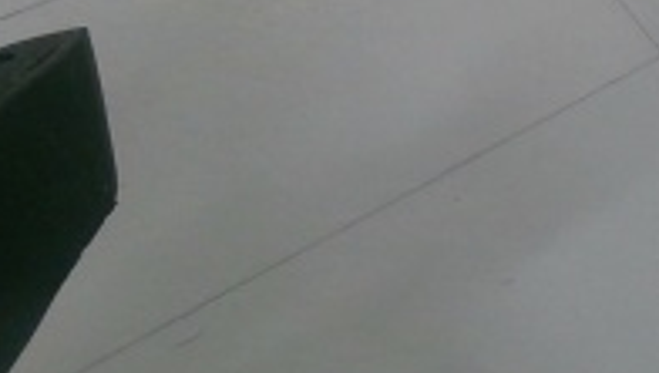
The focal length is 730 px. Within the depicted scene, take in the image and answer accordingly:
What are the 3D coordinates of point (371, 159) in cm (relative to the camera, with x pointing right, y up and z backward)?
(1.1, 0.7, -18.6)

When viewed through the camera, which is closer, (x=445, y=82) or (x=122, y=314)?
(x=122, y=314)

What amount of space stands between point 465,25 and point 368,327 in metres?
0.088

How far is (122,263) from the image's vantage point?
0.175m

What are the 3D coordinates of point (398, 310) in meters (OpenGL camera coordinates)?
(0.016, -0.029, -0.172)

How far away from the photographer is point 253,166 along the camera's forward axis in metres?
0.185

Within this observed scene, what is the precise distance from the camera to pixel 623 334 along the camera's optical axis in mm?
171

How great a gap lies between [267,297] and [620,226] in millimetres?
89

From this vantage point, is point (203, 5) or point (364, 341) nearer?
point (364, 341)

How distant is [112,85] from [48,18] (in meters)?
0.027

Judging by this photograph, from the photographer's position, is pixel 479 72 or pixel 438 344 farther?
pixel 479 72

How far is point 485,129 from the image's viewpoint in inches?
7.46

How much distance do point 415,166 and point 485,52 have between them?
0.134 feet

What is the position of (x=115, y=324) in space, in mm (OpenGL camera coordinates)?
(-46, -30, -170)

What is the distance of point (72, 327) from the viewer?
0.170 m

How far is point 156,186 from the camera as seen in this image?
18.2cm

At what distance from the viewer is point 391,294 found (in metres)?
0.174

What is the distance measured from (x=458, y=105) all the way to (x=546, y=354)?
67 millimetres

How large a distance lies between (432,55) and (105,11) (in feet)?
0.287

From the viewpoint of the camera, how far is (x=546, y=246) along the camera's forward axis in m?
0.178

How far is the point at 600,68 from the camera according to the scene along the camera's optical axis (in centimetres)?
19.7
